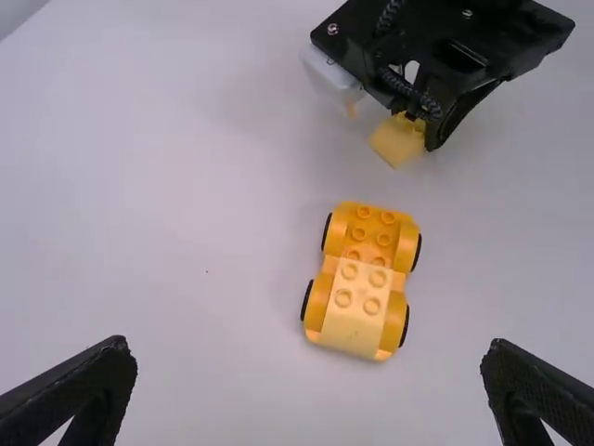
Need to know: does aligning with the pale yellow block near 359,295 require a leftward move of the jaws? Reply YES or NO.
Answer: NO
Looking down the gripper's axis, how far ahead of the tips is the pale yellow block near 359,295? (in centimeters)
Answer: 9.1 centimeters
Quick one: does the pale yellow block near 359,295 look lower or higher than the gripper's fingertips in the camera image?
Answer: higher
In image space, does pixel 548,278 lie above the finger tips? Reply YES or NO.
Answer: YES
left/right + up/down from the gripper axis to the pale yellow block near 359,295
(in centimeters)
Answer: right by 2.9 centimeters, down by 4.7 centimeters
